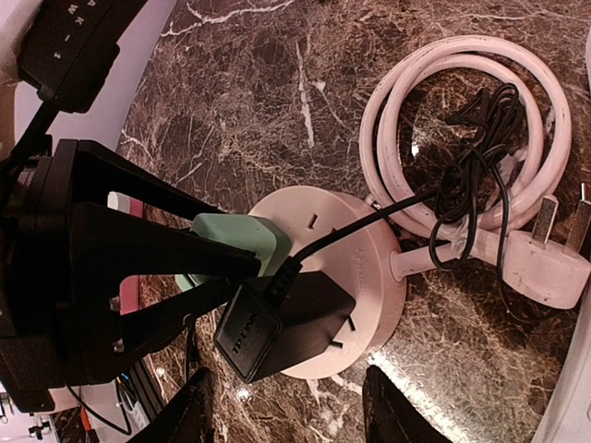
### Which way should the plug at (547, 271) slide to get farther from the centre of the photo, right or left?
right

### Moving the plug which way, left or right, would make it less off-centre in the picture?
left

